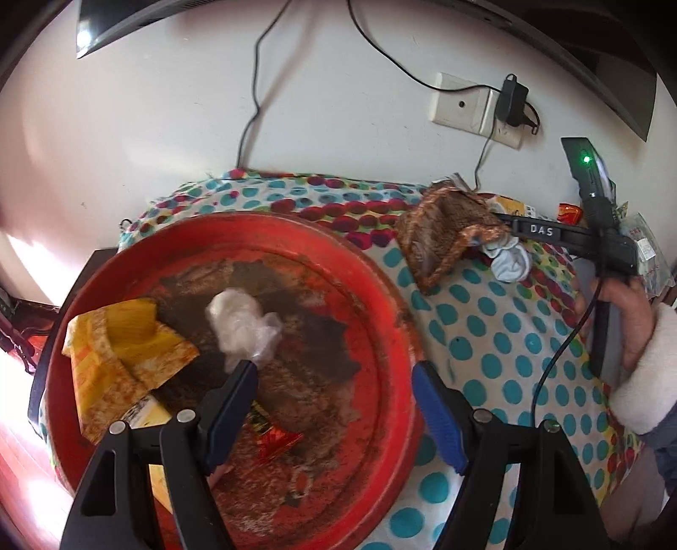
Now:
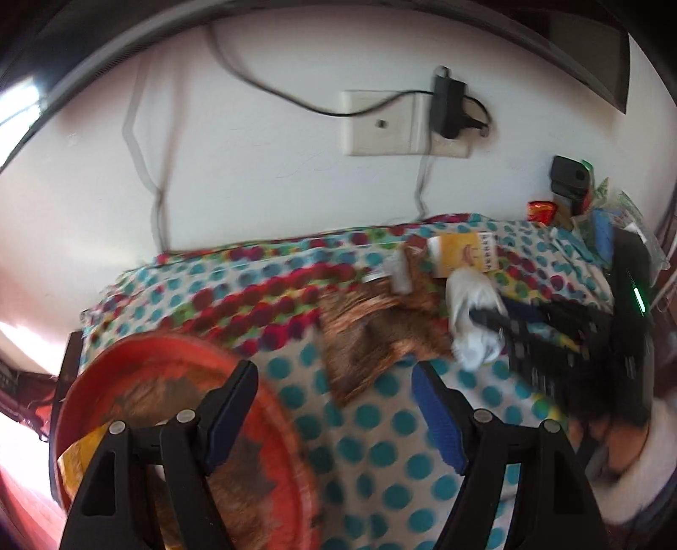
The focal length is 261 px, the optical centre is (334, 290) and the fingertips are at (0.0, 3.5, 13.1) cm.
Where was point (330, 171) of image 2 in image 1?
[415, 131]
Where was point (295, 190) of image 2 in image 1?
[383, 139]
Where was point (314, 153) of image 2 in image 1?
[406, 112]
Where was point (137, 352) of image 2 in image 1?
[206, 233]
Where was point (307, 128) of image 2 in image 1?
[405, 92]
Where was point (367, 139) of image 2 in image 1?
[448, 112]
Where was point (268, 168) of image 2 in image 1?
[366, 114]
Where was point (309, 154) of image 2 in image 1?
[402, 112]
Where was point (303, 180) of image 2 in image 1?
[391, 131]
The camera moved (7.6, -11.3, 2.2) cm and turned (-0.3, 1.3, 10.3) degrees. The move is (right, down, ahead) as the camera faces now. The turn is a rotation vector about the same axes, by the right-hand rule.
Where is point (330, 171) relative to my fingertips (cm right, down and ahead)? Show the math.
In image 1: (415, 131)
Lens distortion: too large to triangulate
Depth ~ 31.5 cm
Right of the camera ~ -0.5 cm
Down from the camera ~ -15.6 cm
From the fingertips = (right, down, depth) - fingertips = (-0.5, -15.6, 31.5) - (0.0, 3.5, 13.1) = (-0.5, -19.1, 18.4) cm
Would the fingertips close on that exact spot? no
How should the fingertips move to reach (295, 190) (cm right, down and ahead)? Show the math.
In image 1: (383, 139)
Lens distortion: too large to triangulate
Depth ~ 33.0 cm
Right of the camera ~ -5.1 cm
Down from the camera ~ -13.5 cm
From the fingertips = (right, down, depth) - fingertips = (-5.1, -13.5, 33.0) - (0.0, 3.5, 13.1) = (-5.1, -17.0, 19.9) cm
Would the fingertips close on that exact spot? no
